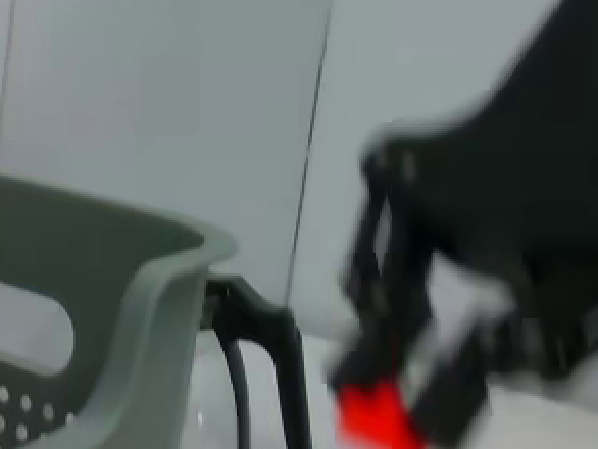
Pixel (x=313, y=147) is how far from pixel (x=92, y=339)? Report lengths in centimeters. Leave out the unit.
62.6
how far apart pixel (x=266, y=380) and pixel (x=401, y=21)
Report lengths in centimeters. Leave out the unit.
31.8
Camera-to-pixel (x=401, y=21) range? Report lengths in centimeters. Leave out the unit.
97.5
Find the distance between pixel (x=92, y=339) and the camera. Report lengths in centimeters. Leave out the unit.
40.1
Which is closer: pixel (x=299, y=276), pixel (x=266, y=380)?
pixel (x=266, y=380)
